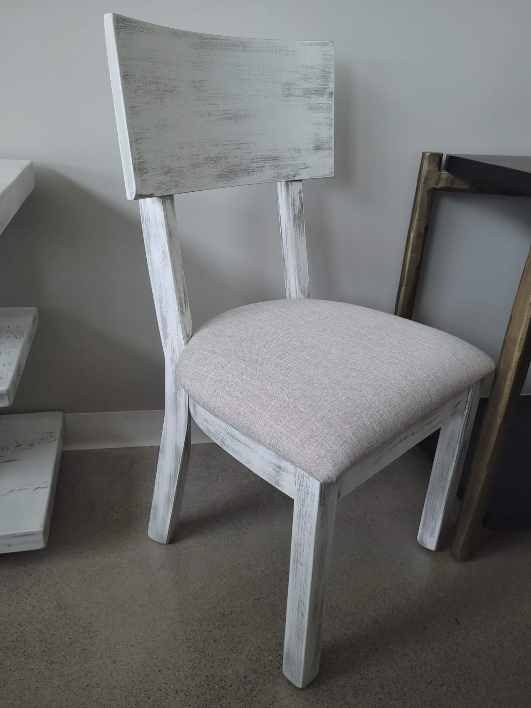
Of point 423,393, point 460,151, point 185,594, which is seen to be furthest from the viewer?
point 460,151

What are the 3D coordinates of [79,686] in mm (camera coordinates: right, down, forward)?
(-259, 463, 754)

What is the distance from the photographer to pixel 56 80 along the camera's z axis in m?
0.96

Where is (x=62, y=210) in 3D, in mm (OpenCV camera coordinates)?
(-396, -280, 1056)

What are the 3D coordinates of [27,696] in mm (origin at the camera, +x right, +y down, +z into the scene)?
(-325, 467, 739)

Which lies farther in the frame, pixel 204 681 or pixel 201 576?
pixel 201 576

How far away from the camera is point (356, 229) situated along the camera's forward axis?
3.87 feet

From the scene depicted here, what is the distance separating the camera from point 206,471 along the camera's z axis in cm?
122

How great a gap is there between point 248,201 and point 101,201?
0.29 m

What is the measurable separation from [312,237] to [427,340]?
0.45m

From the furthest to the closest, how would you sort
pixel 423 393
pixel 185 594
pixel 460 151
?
pixel 460 151, pixel 185 594, pixel 423 393

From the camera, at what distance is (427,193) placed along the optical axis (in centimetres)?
111

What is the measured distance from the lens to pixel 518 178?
0.83 m

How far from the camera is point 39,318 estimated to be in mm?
1145

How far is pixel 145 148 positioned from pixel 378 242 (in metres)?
0.63

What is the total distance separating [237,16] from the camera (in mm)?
978

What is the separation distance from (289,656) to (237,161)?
0.75 m

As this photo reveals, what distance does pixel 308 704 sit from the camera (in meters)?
0.75

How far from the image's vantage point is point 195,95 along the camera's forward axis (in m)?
0.80

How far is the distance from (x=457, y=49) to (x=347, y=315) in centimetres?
62

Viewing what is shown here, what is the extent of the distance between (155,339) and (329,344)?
21.8 inches

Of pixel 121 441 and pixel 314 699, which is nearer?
pixel 314 699

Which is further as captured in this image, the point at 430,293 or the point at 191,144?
the point at 430,293
